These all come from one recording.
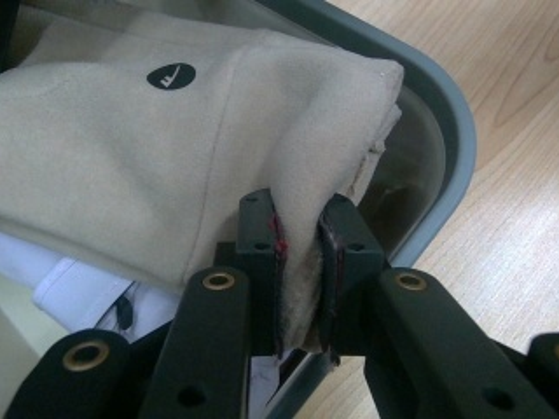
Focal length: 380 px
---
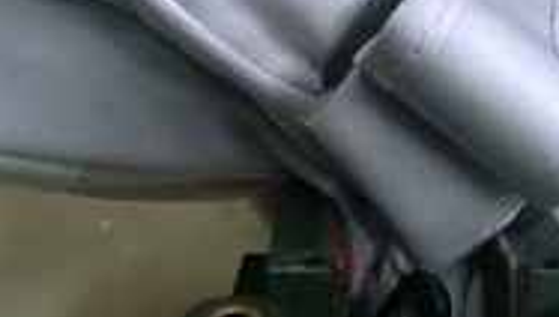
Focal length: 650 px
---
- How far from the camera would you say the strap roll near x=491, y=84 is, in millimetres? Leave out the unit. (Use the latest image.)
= 78
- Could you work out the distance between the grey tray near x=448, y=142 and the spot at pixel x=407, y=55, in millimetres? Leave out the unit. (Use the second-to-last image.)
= 30
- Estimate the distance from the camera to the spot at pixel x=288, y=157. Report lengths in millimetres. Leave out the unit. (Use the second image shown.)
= 94
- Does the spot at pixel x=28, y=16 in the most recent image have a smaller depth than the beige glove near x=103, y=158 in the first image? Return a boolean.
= True
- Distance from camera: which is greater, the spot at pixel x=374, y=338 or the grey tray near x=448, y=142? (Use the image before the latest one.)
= grey tray near x=448, y=142
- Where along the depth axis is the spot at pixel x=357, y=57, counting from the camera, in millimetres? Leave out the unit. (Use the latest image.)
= 83
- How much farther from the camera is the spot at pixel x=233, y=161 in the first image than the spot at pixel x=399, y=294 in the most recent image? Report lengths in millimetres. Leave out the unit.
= 23
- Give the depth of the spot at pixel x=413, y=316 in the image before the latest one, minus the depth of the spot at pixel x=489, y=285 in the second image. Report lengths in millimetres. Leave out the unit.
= -23
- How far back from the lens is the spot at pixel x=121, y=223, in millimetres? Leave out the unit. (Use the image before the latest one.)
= 109
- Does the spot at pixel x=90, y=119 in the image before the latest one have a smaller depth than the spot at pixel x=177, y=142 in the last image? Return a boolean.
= False
